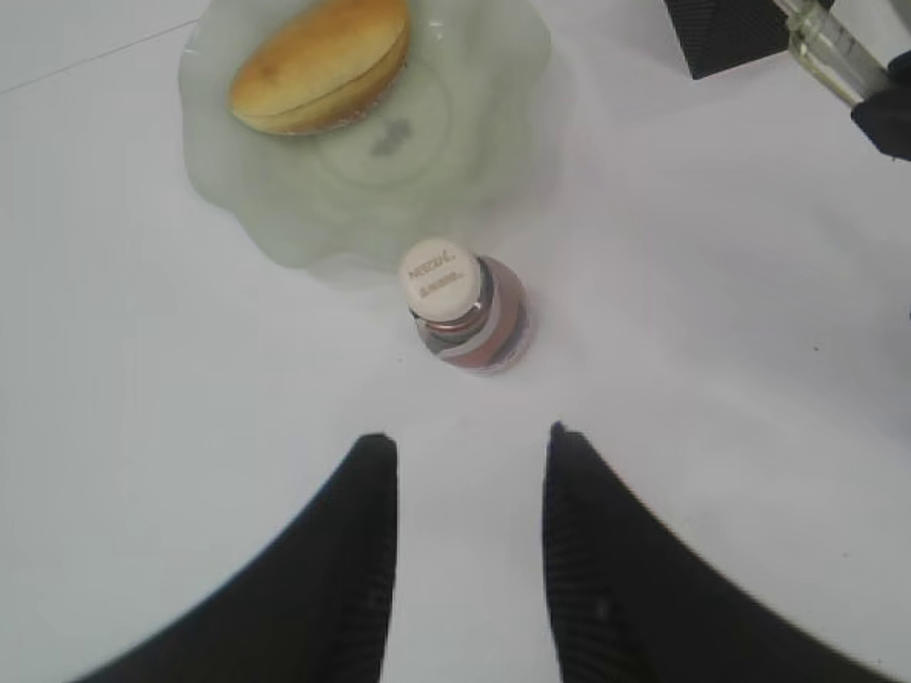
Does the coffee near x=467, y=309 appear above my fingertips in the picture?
Yes.
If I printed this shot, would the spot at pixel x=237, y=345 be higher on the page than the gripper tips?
Yes.
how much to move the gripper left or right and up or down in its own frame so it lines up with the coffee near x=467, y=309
Right 0.1 cm, then down 4.3 cm.
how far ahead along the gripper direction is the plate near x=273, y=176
36.0 cm.
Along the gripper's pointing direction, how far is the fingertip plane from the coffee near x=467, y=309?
17.4 cm.
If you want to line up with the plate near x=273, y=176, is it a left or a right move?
Left.
